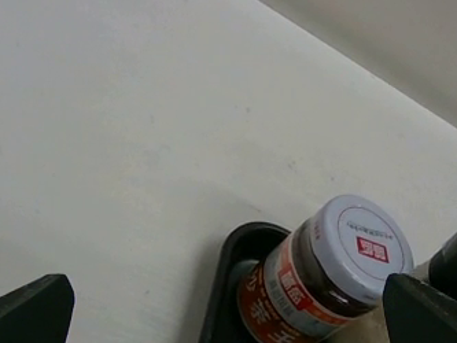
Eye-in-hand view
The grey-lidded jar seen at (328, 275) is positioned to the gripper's right.
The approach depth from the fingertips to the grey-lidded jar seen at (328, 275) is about 7 centimeters.
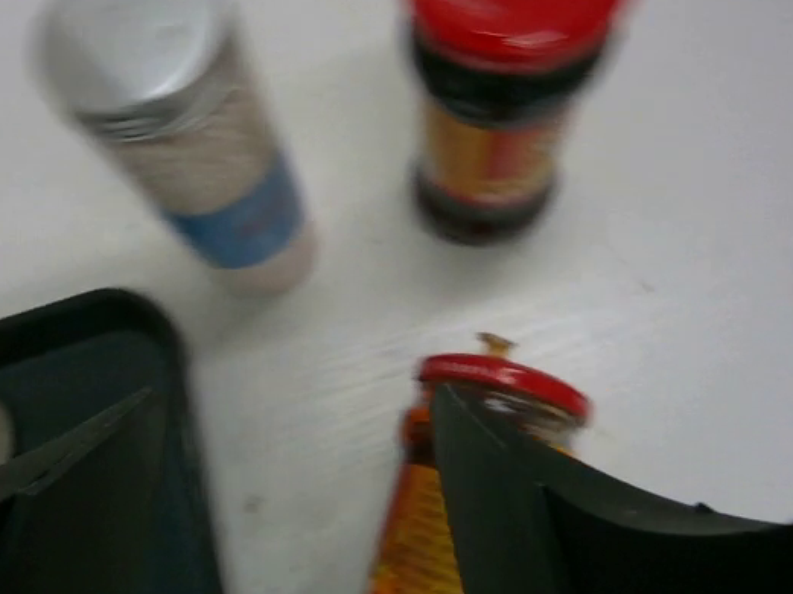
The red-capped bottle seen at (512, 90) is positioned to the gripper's right.
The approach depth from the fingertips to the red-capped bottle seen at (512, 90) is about 9 centimeters.
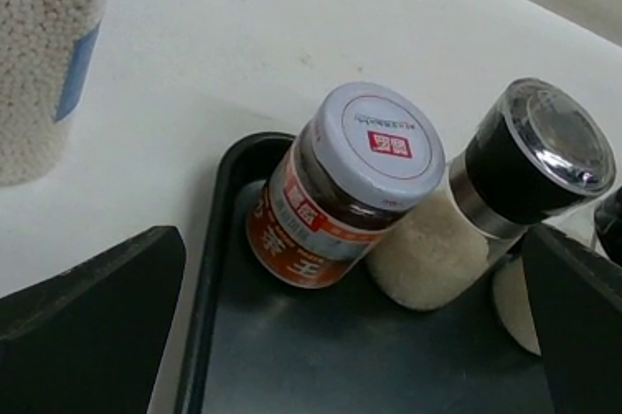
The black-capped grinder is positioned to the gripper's right.
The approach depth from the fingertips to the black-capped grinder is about 9 centimeters.
